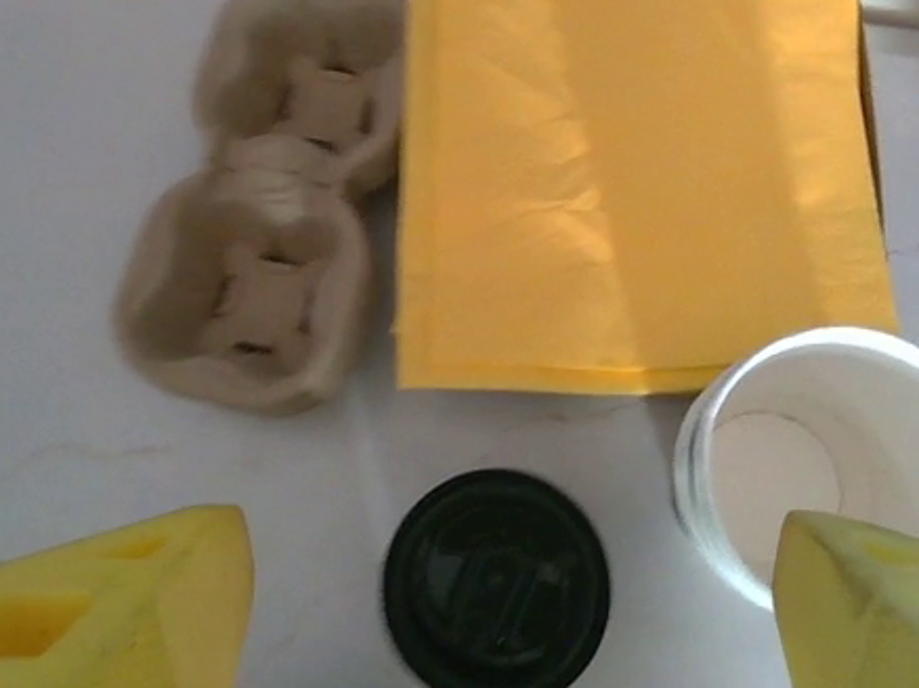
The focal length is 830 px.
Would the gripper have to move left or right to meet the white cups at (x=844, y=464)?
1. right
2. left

1.

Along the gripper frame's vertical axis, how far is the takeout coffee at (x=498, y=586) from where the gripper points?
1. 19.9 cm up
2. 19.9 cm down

2.

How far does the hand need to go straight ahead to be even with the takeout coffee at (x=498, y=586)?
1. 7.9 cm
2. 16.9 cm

2.

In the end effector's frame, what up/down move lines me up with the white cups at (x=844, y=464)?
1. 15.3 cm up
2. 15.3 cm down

2.

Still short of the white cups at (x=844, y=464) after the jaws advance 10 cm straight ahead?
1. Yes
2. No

1.

